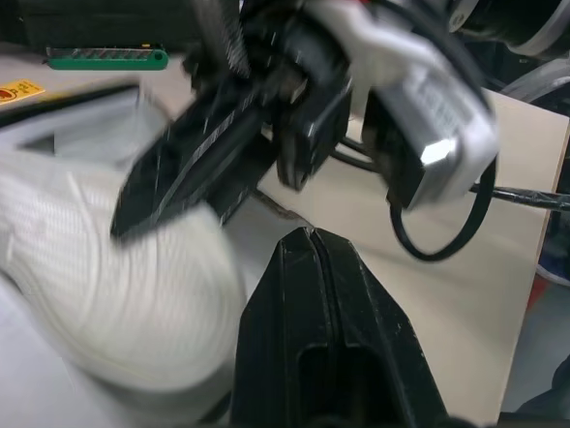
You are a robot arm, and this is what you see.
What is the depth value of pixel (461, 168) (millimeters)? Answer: 117
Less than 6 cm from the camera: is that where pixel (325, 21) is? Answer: No.
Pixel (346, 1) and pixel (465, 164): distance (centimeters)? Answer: 6.3
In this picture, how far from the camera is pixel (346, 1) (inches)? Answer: 4.8
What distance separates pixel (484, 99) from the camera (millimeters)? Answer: 115
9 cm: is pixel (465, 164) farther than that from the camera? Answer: Yes.
